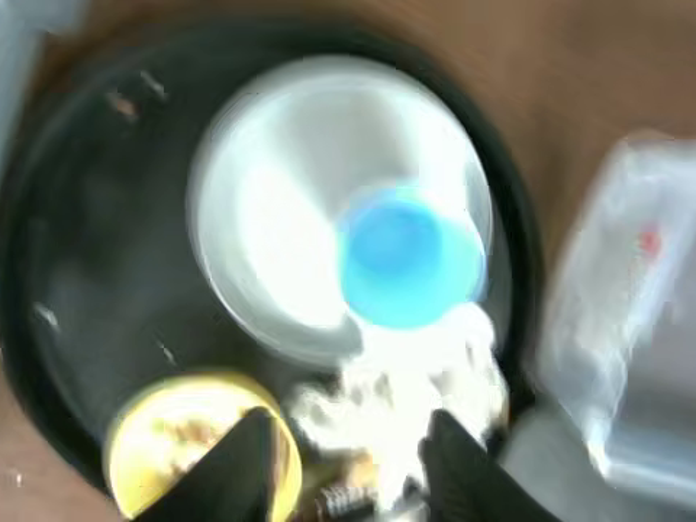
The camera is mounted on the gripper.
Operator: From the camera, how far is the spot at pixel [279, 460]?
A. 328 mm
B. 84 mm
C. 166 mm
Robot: A
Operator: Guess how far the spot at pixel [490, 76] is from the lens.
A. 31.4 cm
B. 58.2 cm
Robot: A
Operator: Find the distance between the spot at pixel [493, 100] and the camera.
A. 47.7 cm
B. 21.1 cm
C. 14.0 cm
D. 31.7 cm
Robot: D
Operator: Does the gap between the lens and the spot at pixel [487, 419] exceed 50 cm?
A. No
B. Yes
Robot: A
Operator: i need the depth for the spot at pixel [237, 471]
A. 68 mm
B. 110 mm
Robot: A
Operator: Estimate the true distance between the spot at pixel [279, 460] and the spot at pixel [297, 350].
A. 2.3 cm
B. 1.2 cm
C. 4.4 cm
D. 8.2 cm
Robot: D
